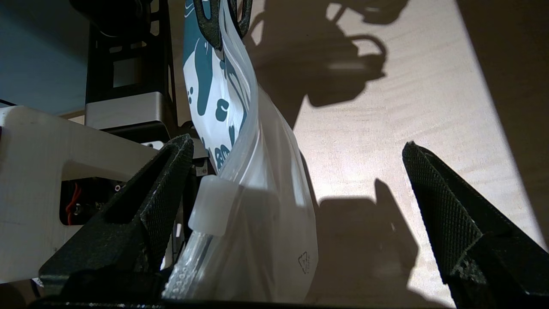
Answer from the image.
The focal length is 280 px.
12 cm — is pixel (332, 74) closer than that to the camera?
no
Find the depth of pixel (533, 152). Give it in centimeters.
It's about 21.0 cm away.
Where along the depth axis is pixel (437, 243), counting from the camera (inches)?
The camera is 3.6 in from pixel (437, 243).
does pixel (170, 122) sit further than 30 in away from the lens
no
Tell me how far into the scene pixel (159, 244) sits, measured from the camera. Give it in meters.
Depth: 0.085 m.
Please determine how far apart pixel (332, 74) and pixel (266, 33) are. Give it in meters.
That's roughly 0.083 m.
